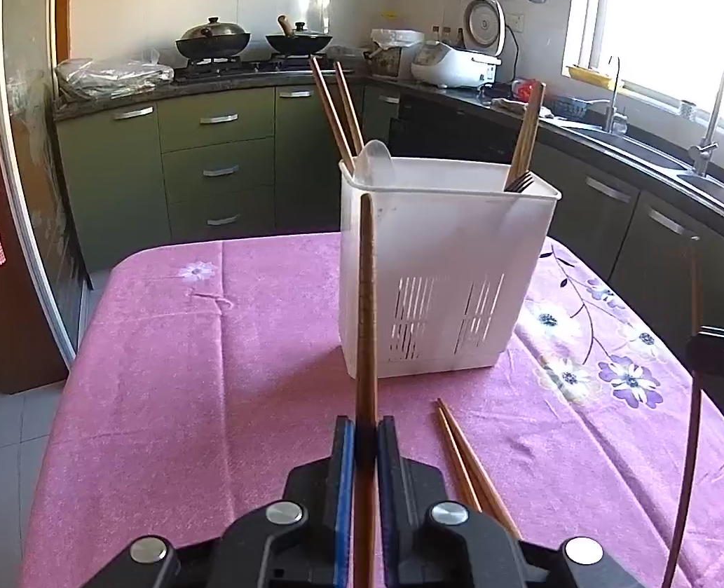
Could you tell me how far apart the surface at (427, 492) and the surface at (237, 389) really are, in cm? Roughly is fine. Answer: 25
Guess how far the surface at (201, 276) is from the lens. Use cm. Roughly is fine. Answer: 44
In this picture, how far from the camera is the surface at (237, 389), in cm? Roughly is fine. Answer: 31
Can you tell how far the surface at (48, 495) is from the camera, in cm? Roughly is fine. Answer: 21
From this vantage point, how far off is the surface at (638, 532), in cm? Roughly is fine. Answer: 22
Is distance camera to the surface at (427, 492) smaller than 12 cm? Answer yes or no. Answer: Yes.
